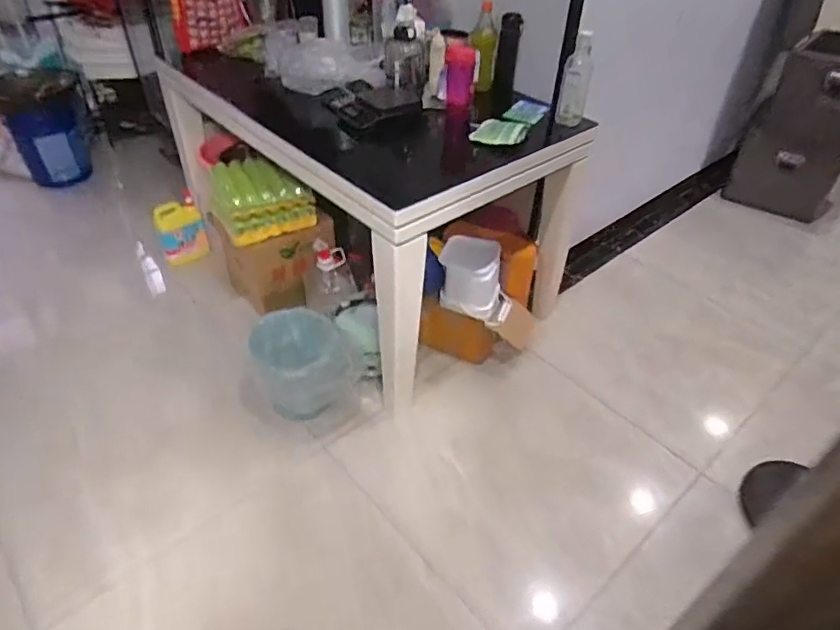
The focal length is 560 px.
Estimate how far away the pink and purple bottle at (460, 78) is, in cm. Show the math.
Opposite edges: (460, 41), (460, 107)
Physical span: about 19.0 cm
Span in the image = 107 - 41 = 66 px
Distance from the camera = focal length * physical span / span in the image = 560 * 19.0 / 66 = 161.2 cm
